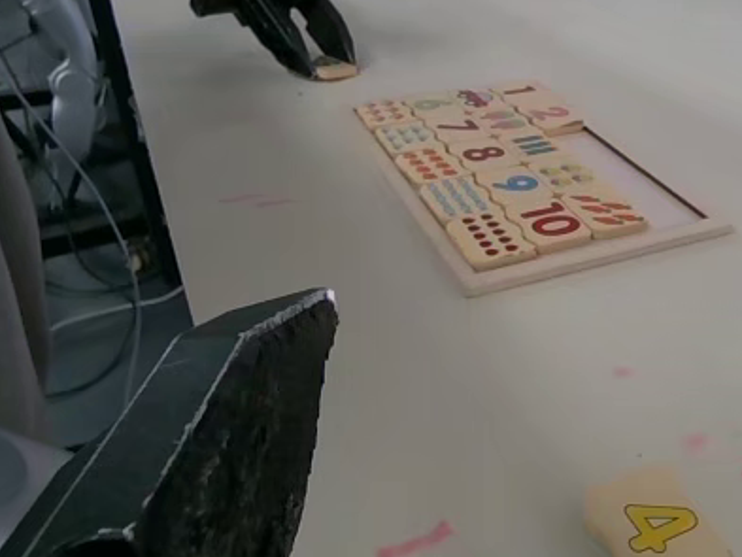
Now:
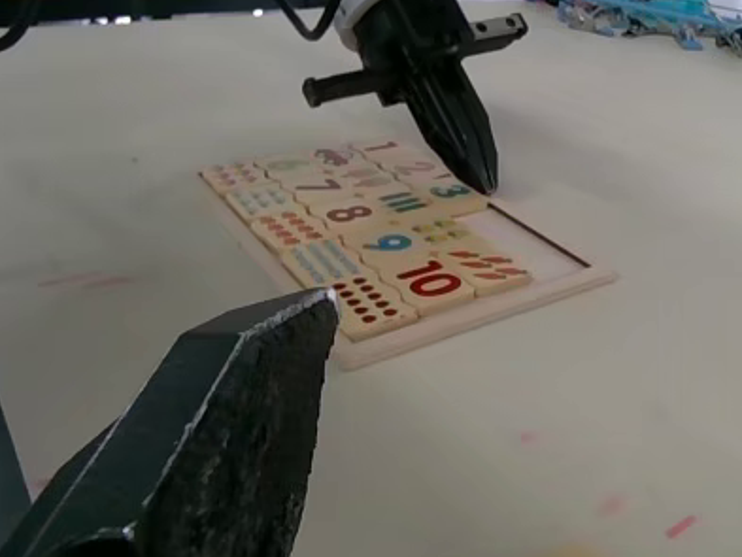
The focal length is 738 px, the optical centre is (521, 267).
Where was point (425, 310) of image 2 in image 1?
[544, 248]
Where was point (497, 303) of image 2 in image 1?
[612, 247]
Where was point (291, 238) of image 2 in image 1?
[429, 174]
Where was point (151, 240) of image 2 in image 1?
[310, 169]
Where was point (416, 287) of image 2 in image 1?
[537, 227]
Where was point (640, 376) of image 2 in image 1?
[741, 328]
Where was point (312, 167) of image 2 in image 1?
[454, 107]
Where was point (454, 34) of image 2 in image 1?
moved
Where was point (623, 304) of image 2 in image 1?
[735, 258]
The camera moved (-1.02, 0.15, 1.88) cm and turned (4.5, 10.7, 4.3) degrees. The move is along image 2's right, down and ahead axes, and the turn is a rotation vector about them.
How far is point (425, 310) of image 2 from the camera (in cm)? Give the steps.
Same point in image 1: (544, 248)
Lens distortion: small
With the camera's turn undone = (544, 248) rotated by (-4.5, -10.7, -4.3) degrees = (406, 310)
Shift in x = 406 - 425 = -19 px
Pixels from centre = 406 - 521 = -115 px
Depth = (focal length × move right - pixels from centre × move ahead) / shift = (738 × (-1.02) - (-115) × 1.88) / (-19) = (-752.76 - (-216.2)) / (-19) = -536.56 / (-19) = 28.2 cm
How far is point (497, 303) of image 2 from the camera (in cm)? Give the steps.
Same point in image 1: (612, 247)
Lens distortion: small
With the camera's turn undone = (612, 247) rotated by (-4.5, -10.7, -4.3) degrees = (474, 303)
Shift in x = 474 - 497 = -23 px
Pixels from centre = 474 - 521 = -47 px
Depth = (focal length × move right - pixels from centre × move ahead) / shift = (738 × (-1.02) - (-47) × 1.88) / (-23) = (-752.76 - (-88.36)) / (-23) = -664.4 / (-23) = 28.9 cm
